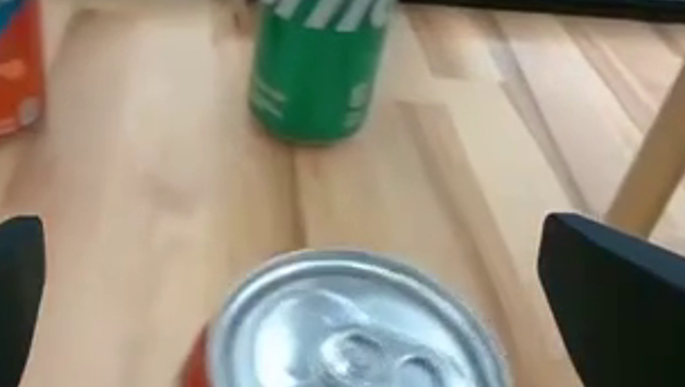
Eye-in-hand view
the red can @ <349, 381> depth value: 132mm.
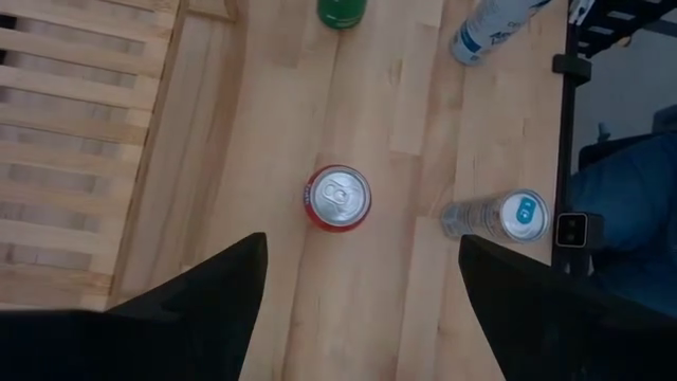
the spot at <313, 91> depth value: 447mm.
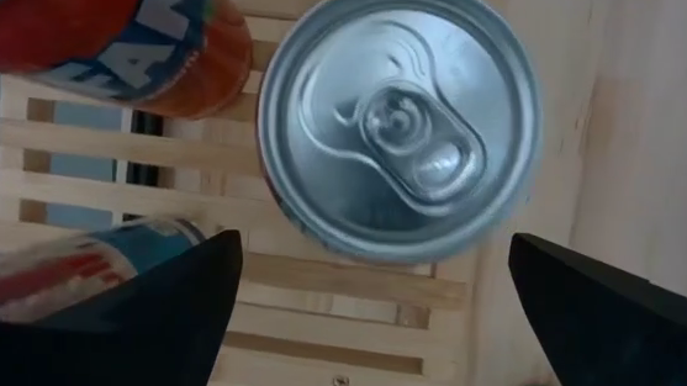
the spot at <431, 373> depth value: 202mm.
